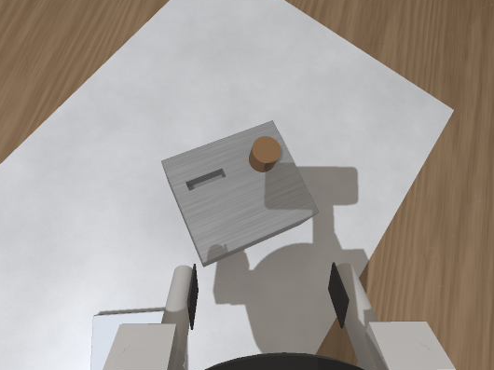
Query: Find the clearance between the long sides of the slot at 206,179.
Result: around 6 millimeters
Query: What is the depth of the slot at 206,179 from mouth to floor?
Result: around 13 millimeters
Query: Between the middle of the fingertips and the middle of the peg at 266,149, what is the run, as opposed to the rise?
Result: around 81 millimeters
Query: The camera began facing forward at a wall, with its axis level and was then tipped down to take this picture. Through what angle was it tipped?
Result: around 71°
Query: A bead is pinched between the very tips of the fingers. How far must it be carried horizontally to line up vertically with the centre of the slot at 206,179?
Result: around 70 millimeters
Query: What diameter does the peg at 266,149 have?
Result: around 19 millimeters
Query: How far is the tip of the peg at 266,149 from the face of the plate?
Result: around 17 millimeters
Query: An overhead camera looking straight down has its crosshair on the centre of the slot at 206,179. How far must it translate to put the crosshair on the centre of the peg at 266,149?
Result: around 41 millimeters
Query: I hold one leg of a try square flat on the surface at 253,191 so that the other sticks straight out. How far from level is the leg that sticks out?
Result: around 90°
